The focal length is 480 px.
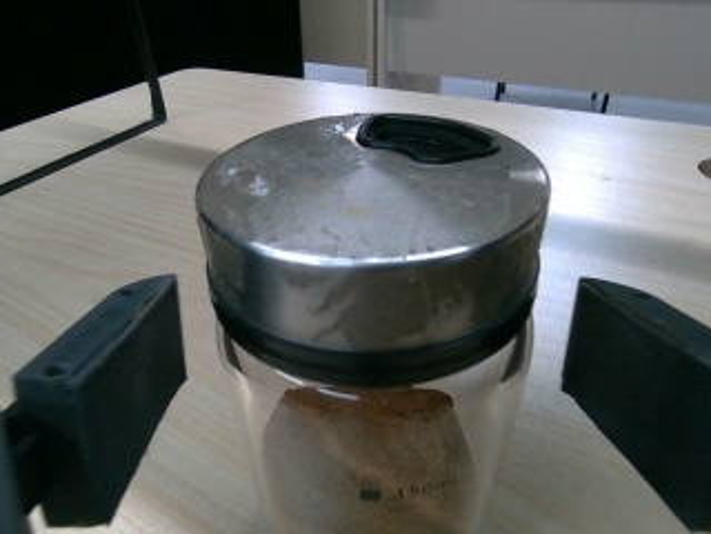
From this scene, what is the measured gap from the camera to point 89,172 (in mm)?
334

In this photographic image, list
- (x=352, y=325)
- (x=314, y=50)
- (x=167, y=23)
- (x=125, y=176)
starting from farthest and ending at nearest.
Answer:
(x=314, y=50) > (x=167, y=23) > (x=125, y=176) > (x=352, y=325)

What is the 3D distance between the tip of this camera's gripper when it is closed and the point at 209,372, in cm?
9.8

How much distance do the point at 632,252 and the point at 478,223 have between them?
219 mm

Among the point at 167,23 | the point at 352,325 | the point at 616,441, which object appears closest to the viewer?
the point at 352,325

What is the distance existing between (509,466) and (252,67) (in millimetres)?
1286

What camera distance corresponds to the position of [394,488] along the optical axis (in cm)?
7.8

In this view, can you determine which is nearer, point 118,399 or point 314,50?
point 118,399

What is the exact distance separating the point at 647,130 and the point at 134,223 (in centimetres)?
37.2

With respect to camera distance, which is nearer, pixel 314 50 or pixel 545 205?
pixel 545 205

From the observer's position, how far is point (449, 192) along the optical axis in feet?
0.225

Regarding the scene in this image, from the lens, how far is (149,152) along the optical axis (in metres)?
0.361

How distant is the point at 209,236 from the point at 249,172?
0.012m

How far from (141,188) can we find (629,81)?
143.7cm

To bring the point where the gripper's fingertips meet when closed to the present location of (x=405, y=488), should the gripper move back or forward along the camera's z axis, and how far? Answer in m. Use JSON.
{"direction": "back", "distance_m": 0.034}

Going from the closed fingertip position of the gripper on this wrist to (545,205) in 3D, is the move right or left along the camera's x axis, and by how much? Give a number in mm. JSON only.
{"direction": "right", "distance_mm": 22}

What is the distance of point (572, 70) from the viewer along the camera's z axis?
1.409 meters

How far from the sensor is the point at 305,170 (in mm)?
76

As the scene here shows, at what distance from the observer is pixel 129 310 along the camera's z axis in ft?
0.251

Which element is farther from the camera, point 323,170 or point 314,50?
point 314,50

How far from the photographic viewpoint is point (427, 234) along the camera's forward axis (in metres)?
0.060

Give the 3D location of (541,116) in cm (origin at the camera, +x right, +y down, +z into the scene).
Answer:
(15.1, -12.2, 40.1)

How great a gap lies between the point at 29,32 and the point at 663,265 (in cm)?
112.7

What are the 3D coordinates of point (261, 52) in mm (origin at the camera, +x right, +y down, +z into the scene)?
(-249, -564, 1253)

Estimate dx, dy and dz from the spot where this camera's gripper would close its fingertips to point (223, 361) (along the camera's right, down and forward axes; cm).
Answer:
(-5.5, 2.9, 7.6)

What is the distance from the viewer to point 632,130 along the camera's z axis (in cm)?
37.6

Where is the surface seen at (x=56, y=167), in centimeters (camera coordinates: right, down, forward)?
(-21.9, -7.2, 33.9)
